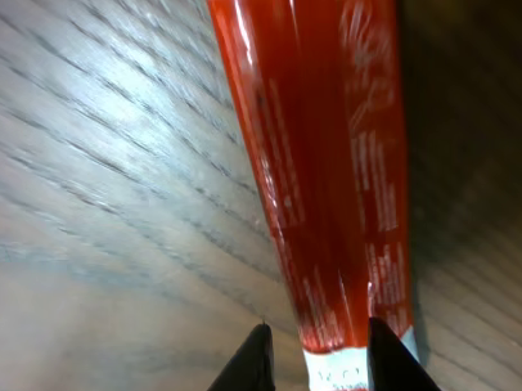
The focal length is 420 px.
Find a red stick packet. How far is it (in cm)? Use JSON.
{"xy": [304, 25], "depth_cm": 6.7}
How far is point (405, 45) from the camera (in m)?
0.07
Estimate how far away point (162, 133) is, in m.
0.08
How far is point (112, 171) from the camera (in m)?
0.09
